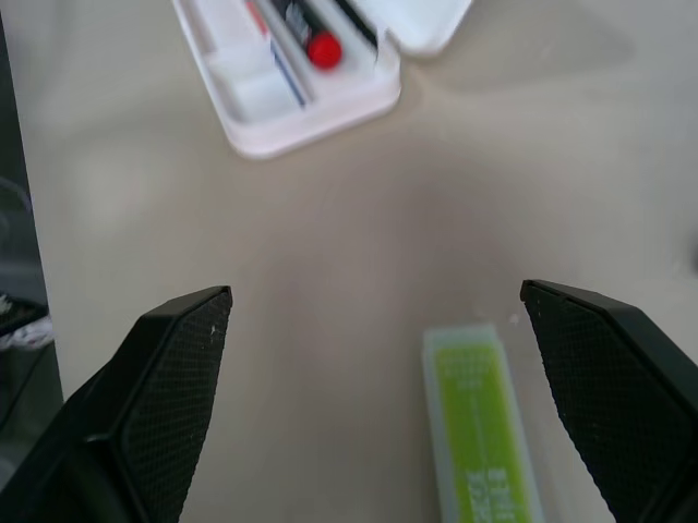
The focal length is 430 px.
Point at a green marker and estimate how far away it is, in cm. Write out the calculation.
Position in the image: (481, 425)
Edge pixels: (431, 433), (521, 421)
Size in pixels = √((521 − 431)² + (433 − 421)²) = 91 px
True size ≈ 2.7 cm
Depth = focal length × true size ÷ size in pixels = 430 × 2.7 ÷ 91 = 12.8 cm
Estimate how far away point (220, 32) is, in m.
0.247
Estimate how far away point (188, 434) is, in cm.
7.3
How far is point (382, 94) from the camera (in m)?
0.201
